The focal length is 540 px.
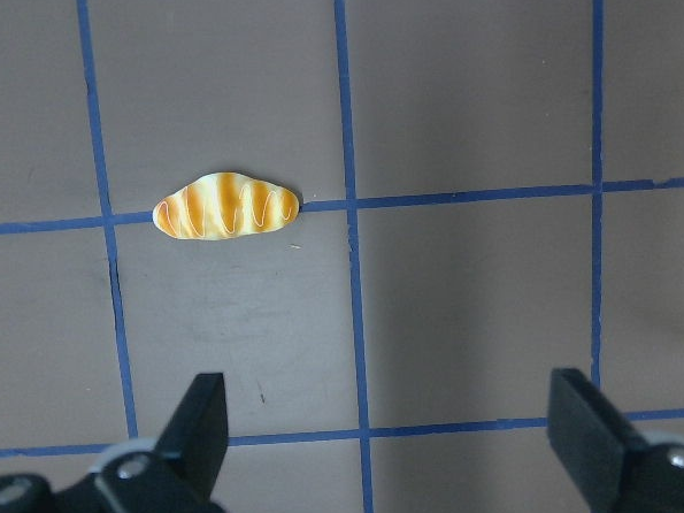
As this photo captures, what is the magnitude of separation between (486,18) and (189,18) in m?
0.277

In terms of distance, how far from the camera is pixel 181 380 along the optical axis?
1.817 ft

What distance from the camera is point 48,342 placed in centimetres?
54.9

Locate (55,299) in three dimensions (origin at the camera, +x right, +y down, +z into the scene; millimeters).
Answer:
(-286, 43, 542)

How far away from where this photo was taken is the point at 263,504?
1.882ft

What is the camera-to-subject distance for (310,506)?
1.880 feet

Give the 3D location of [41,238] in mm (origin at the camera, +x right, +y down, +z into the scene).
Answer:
(-295, -18, 533)

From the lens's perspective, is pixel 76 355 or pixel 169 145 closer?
pixel 169 145

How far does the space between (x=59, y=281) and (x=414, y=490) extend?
42.2cm

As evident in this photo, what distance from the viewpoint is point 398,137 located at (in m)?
0.514

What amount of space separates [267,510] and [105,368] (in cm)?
22.5

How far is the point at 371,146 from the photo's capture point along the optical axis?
1.691 ft

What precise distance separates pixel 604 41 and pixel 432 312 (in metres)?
0.303

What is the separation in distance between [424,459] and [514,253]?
23.3 centimetres

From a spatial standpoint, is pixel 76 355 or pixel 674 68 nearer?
pixel 674 68

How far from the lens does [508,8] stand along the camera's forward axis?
494 mm

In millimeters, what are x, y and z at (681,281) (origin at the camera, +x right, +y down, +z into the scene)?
(339, 25, 531)

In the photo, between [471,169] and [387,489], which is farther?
[387,489]

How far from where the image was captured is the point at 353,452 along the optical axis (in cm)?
56.3

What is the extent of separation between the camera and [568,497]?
569mm

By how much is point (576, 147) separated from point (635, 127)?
0.059 meters
